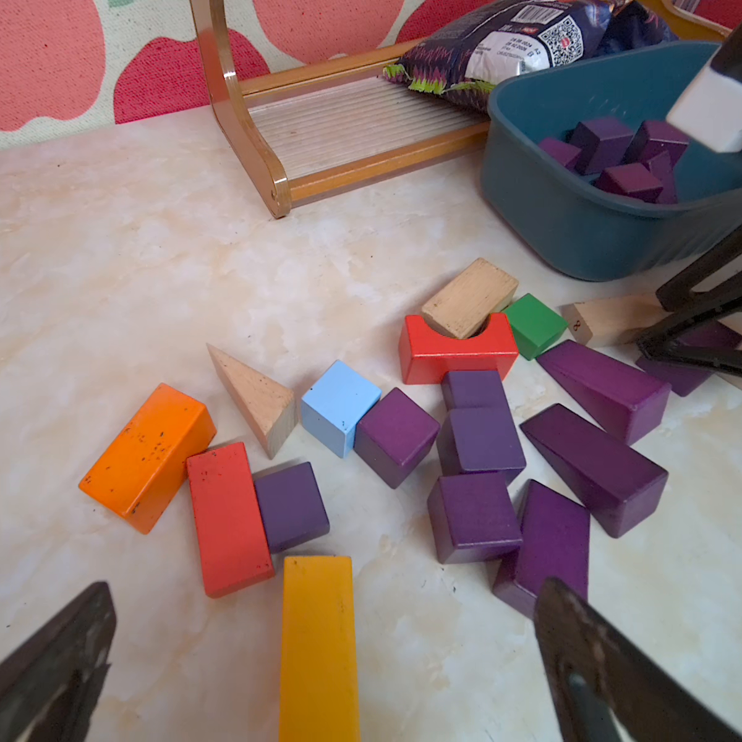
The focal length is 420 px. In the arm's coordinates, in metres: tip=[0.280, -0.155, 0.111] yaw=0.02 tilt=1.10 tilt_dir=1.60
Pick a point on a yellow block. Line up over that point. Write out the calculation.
Yellow block: at (320, 676)
Where the gripper would land: (323, 635)
Error right in the picture ~ -0.001 m
Error up in the picture ~ -0.012 m
Picture right, in the arm's axes = (cos(yaw), sin(yaw)) = (cos(0.02), sin(0.02)) = (1.000, 0.020)
Picture up, in the arm's axes = (-sin(yaw), cos(yaw)) = (-0.020, 1.000)
Move = error right * picture right + error up * picture up = -0.001 * (1.000, 0.020) + (-0.012) * (-0.020, 1.000) = (-0.001, -0.012) m
New position = tip + move = (0.280, -0.155) + (-0.001, -0.012) = (0.279, -0.167) m
Length of the move = sqrt((-0.001)**2 + (-0.012)**2) = 0.012 m
Lined up before the move (within 0.02 m)? 0.012 < 0.02, so yes
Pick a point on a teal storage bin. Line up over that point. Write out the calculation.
Teal storage bin: at (600, 235)
Where the gripper would land: (323, 635)
Error right in the picture ~ 0.171 m
Error up in the picture ~ 0.191 m
Picture right, in the arm's axes = (cos(yaw), sin(yaw)) = (cos(0.02), sin(0.02)) = (1.000, 0.020)
Picture up, in the arm's axes = (-sin(yaw), cos(yaw)) = (-0.020, 1.000)
Move = error right * picture right + error up * picture up = 0.171 * (1.000, 0.020) + 0.191 * (-0.020, 1.000) = (0.167, 0.194) m
New position = tip + move = (0.280, -0.155) + (0.167, 0.194) = (0.447, 0.039) m
Length of the move = sqrt(0.167**2 + 0.194**2) = 0.256 m
Lined up before the move (within 0.02 m)? 0.256 >= 0.02, so no
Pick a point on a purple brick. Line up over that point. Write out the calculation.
Purple brick: at (617, 483)
Where the gripper would land: (323, 635)
Error right in the picture ~ 0.137 m
Error up in the picture ~ 0.055 m
Picture right, in the arm's axes = (cos(yaw), sin(yaw)) = (cos(0.02), sin(0.02)) = (1.000, 0.020)
Picture up, in the arm's axes = (-sin(yaw), cos(yaw)) = (-0.020, 1.000)
Move = error right * picture right + error up * picture up = 0.137 * (1.000, 0.020) + 0.055 * (-0.020, 1.000) = (0.136, 0.058) m
New position = tip + move = (0.280, -0.155) + (0.136, 0.058) = (0.416, -0.097) m
Length of the move = sqrt(0.136**2 + 0.058**2) = 0.148 m
Lined up before the move (within 0.02 m)? 0.148 >= 0.02, so no
